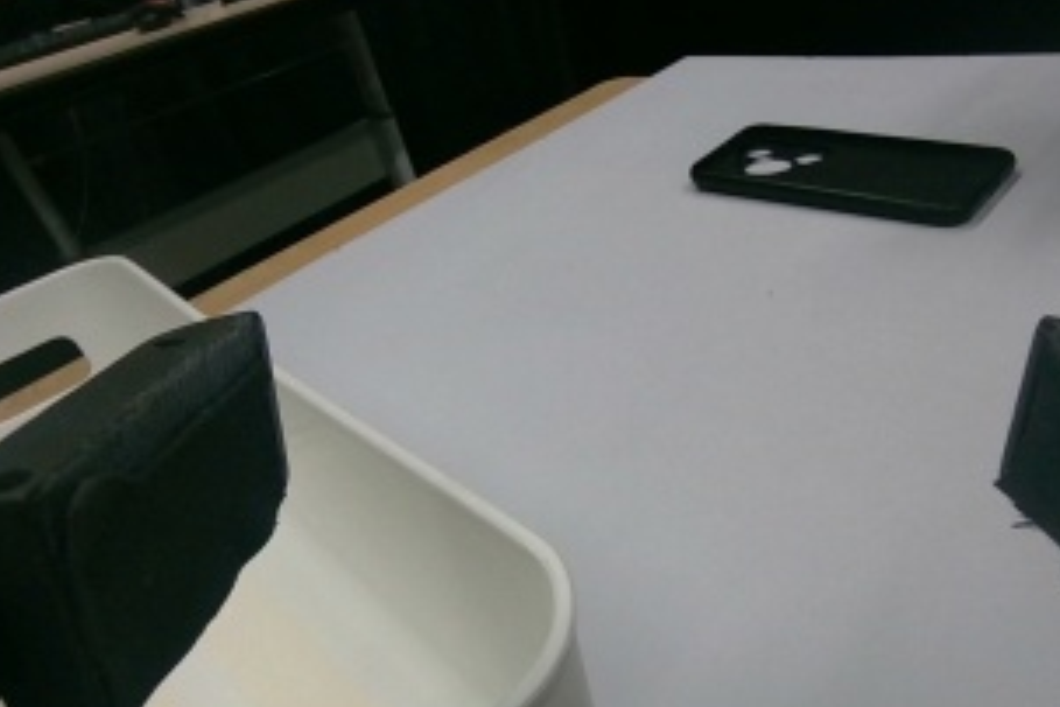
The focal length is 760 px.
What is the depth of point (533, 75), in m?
2.61
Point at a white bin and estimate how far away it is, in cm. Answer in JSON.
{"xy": [428, 656], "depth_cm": 21.7}
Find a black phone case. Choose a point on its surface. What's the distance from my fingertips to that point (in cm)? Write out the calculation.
Where the fingertips would meet: pixel (658, 388), depth ≈ 11.2 cm
Black phone case: pixel (855, 173), depth ≈ 43.5 cm
Forward = object depth − fingertip depth = 43.5 − 11.2 = 32.3 cm
Right of the fingertips ≈ 14.2 cm
Down from the fingertips ≈ -11.8 cm
Total distance = √(forward² + right² + down²) = √(32.3² + 14.2² + (-11.8)²) = 37.2 cm
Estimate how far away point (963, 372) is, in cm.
28.3
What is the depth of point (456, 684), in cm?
21.0
